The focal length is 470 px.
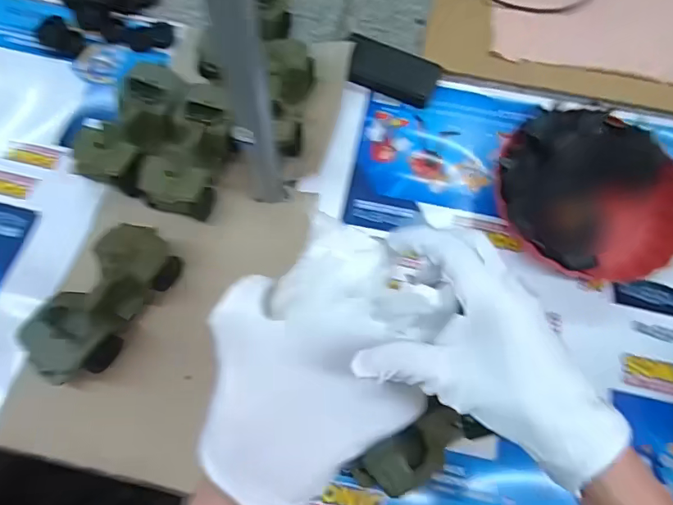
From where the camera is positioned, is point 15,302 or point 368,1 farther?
point 368,1

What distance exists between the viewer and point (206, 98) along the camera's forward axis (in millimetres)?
607

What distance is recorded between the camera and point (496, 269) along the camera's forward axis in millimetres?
268

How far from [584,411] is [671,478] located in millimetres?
397

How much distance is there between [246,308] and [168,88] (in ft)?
1.487

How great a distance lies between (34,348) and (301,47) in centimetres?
49.2

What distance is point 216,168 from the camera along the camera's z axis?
61.6 centimetres

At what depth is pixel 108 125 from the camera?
56.5 centimetres

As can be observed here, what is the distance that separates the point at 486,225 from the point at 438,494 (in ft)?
1.077

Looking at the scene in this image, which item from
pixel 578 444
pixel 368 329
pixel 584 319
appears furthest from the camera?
pixel 584 319

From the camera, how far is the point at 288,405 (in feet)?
0.936

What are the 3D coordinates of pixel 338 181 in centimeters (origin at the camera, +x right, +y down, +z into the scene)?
(0.3, -9.6, 63.7)

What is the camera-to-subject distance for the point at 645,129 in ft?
1.944

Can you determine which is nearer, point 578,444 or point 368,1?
point 578,444

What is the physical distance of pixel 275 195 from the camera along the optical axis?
2.061 ft

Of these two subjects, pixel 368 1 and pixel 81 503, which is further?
pixel 81 503

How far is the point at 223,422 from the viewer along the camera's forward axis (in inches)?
10.65

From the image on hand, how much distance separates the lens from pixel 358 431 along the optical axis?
0.294 metres

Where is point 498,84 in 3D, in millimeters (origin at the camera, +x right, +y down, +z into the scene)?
(240, -249, 695)

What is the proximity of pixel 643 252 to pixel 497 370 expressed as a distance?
427mm

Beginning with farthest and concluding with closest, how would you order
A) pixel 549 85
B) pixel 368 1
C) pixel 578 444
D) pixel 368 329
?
pixel 368 1 > pixel 549 85 > pixel 368 329 > pixel 578 444

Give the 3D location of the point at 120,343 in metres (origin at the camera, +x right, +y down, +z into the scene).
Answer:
(-0.250, 0.105, 0.543)

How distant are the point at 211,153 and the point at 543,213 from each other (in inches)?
16.84
